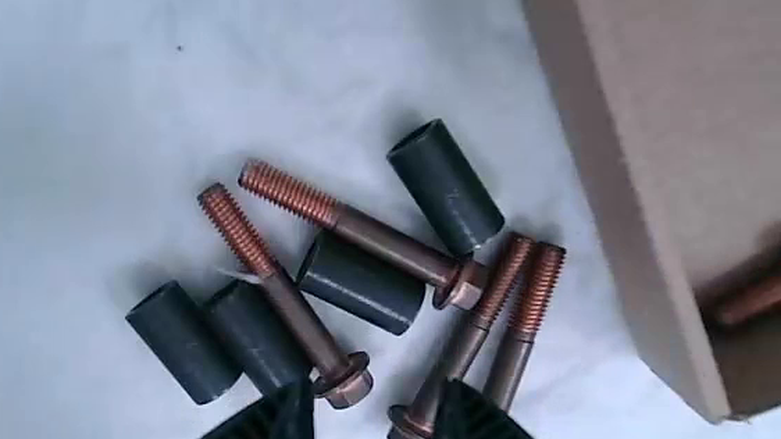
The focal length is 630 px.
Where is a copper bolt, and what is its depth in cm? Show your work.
Pixel: (343, 382)
Opposite edges: (234, 199), (357, 400)
Size in pixels = √((357 − 234)² + (400 − 199)²) = 236 px
Physical size ≈ 6.8 cm
Distance = focal length × physical size ÷ size in pixels = 630 × 6.8 ÷ 236 = 18.2 cm
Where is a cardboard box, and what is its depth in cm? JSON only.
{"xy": [662, 65], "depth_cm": 17.8}
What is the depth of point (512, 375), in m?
0.191
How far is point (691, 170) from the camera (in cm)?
18.8
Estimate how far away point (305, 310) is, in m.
0.180
